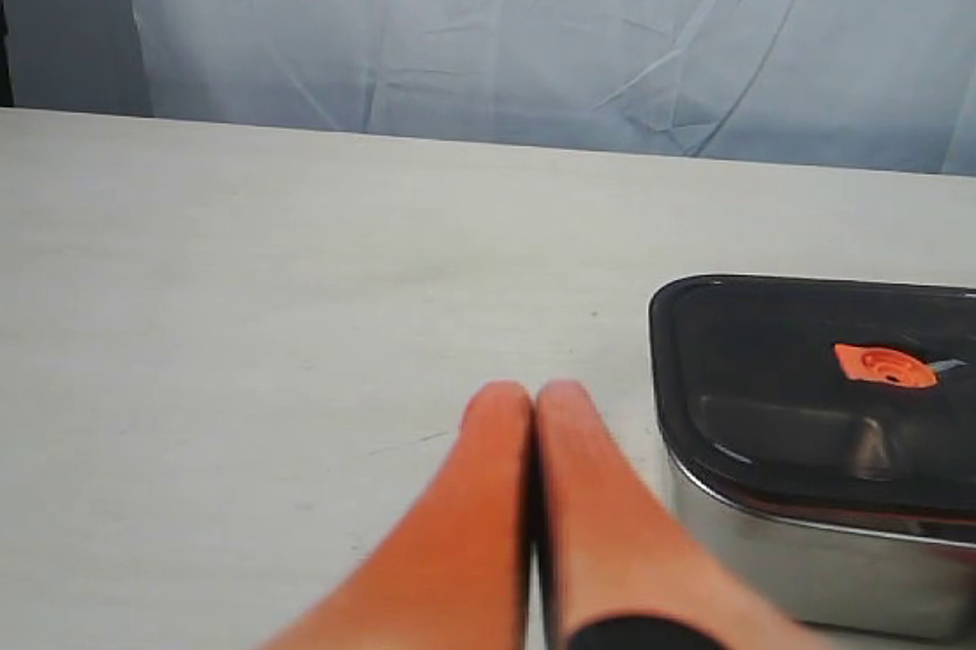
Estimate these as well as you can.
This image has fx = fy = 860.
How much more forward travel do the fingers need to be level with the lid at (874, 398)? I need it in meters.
0.183 m

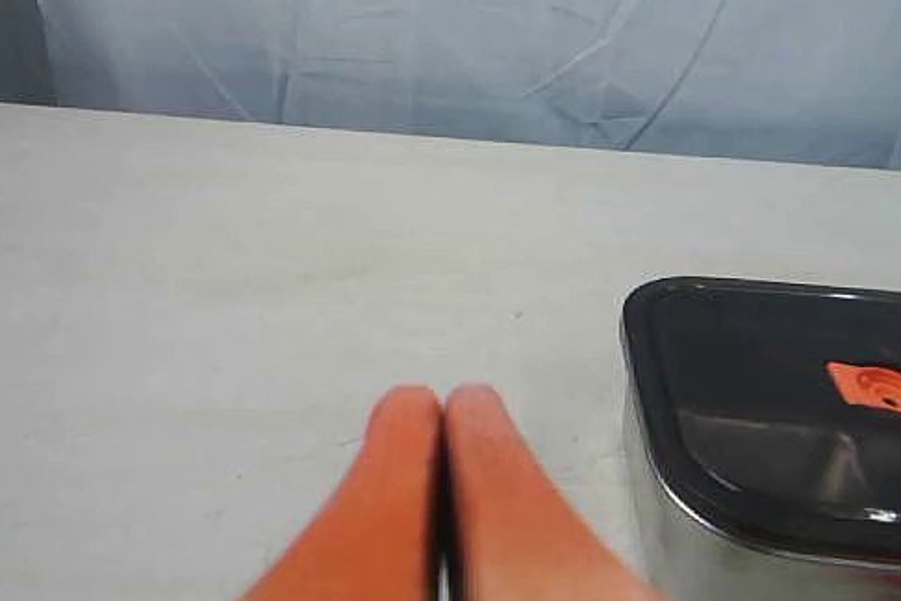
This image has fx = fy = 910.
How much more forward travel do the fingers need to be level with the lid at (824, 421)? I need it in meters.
0.173 m

